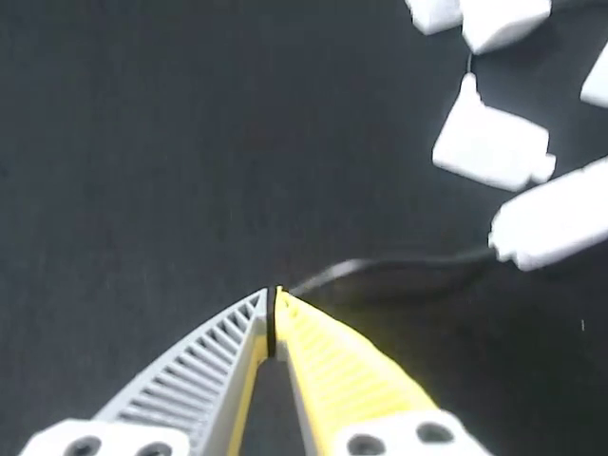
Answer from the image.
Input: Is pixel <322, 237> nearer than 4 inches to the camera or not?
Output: nope
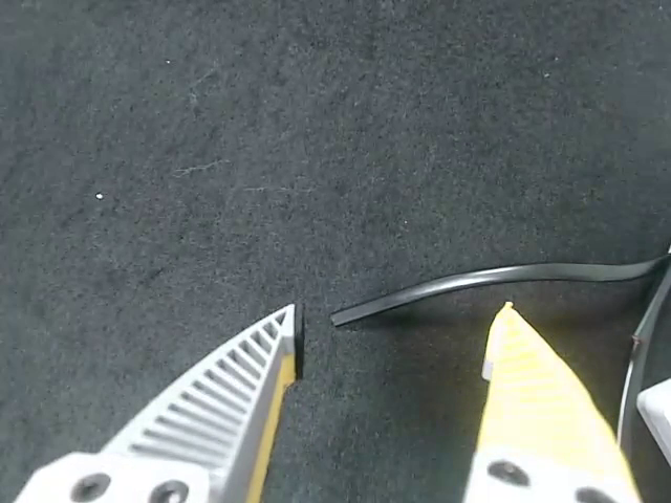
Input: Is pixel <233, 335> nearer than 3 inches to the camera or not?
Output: nope
